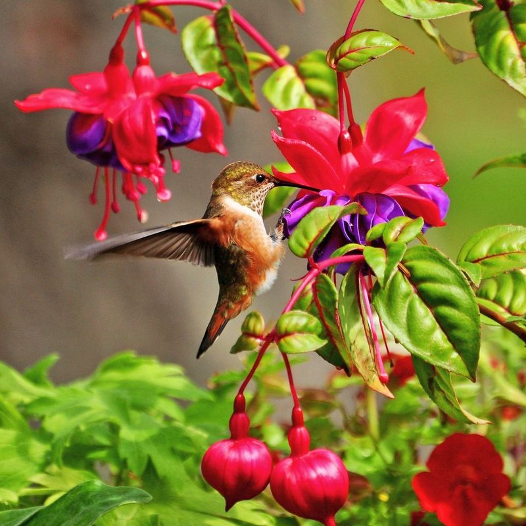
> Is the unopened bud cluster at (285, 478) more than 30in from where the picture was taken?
no
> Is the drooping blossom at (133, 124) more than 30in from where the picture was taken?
no
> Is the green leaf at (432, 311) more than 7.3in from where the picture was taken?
yes
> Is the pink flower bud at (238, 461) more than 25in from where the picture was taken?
no
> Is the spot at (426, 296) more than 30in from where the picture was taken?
no
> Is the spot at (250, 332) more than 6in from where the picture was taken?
yes
